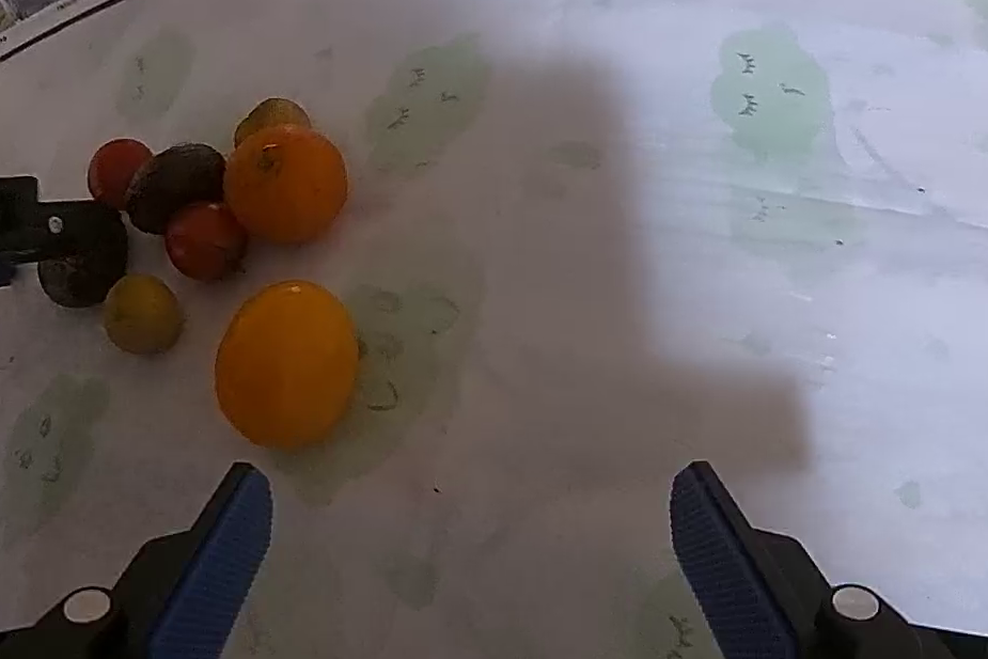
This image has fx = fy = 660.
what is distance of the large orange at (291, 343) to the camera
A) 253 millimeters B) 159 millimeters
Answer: B
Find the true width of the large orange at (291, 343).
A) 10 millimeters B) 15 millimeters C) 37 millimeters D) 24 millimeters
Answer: C
